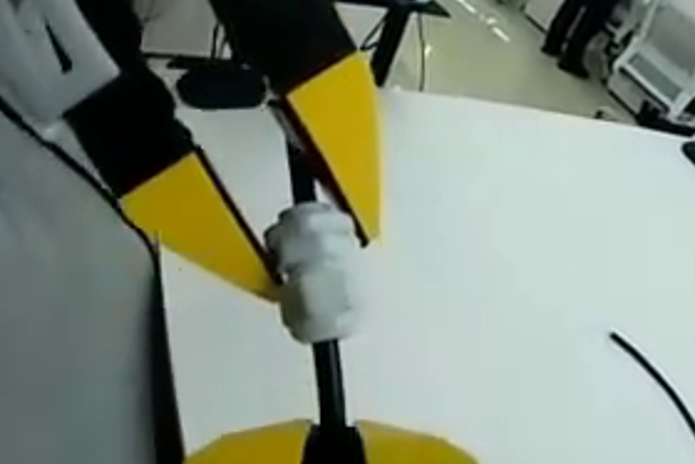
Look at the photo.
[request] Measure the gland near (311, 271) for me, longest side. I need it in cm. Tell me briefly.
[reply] Measured along its longest side, the gland near (311, 271) is about 3.2 centimeters.
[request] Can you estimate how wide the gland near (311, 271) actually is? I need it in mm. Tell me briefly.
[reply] The breadth of the gland near (311, 271) is about 19 millimeters.
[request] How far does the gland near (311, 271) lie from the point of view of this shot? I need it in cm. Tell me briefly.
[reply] Relative to the camera, the gland near (311, 271) sits at a depth of 11.6 centimeters.
